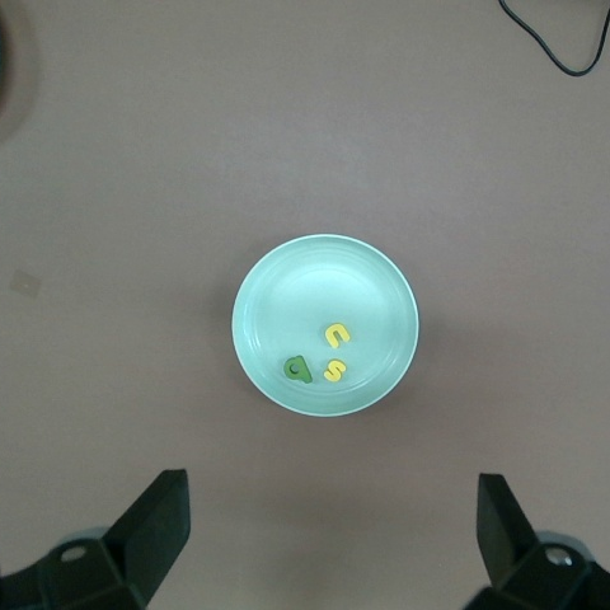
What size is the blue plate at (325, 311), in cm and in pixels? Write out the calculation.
Actual span ≈ 19.8 cm
Opposite edges: (260, 390), (389, 260)
Apparent span = √((389 - 260)² + (390 - 260)²) = 183 px
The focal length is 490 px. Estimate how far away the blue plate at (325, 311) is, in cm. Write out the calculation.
Depth = focal length × actual span / apparent span = 490 × 19.8 / 183 = 53.0 cm
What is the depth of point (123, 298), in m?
0.536
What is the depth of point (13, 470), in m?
0.558
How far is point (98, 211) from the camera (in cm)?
52.1
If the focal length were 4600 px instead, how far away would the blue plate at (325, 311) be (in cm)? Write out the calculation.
Depth = focal length × actual span / apparent span = 4600 × 19.8 / 183 = 497.7 cm
